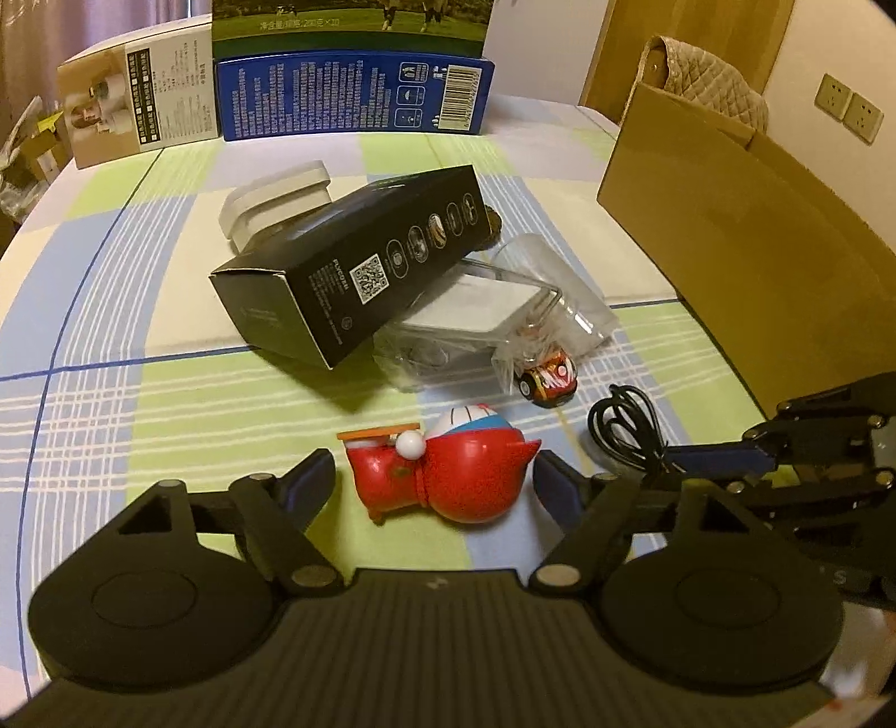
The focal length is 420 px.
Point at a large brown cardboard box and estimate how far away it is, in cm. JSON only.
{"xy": [745, 246], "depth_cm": 21.9}
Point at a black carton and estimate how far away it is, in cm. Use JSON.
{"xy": [358, 269], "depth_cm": 16.1}
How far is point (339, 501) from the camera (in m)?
0.164
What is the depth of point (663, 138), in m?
0.264
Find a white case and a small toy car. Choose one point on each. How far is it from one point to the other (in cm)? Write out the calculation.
White case: pixel (275, 196), depth ~ 20.7 cm
Small toy car: pixel (546, 378), depth ~ 20.4 cm
Gap in the image plane ~ 17.4 cm
Depth gap = 20.7 - 20.4 = 0.3 cm
Total distance = sqrt(gap in the image plane**2 + depth gap**2) = sqrt(17.4**2 + 0.3**2) = 17.4 cm
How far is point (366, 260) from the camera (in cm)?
16.3
